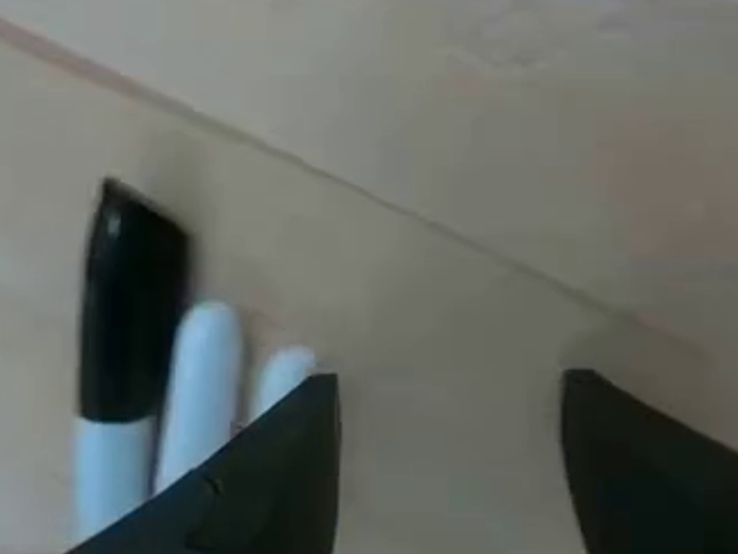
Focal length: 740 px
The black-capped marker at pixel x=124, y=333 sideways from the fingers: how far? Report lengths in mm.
Left by 51 mm.
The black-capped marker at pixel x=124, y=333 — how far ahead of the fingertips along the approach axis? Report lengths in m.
About 0.010 m.
